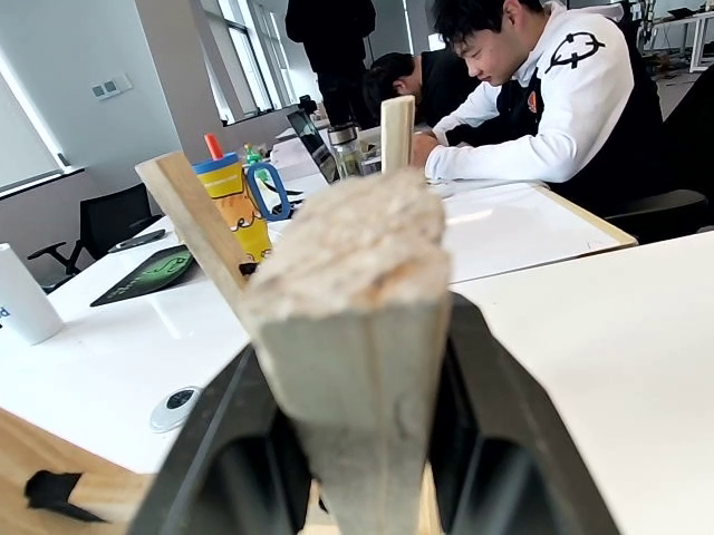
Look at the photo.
(1) the point at (240, 211) further than 200 millimeters from cam
Answer yes or no.
Solution: yes
(2) In this picture, how far from the camera is the point at (522, 289)? Report lengths in mm.
Solution: 387 millimeters
(3) From where this photo was taken, how far away is the point at (665, 412)? Report lengths in mm.
Solution: 232 millimeters
(4) The point at (83, 405) — depth? Report lengths in mm.
Solution: 410 millimeters
(5) Estimate how far the point at (83, 405) lies from the point at (621, 509) in the physical scene. Report lengths in mm.
Solution: 534 millimeters
(6) ok so the point at (621, 509) and the point at (569, 284), which one is further away from the camera in this shot
Solution: the point at (569, 284)
(7) depth of the point at (630, 50)
Report lengths in mm.
Solution: 668 millimeters
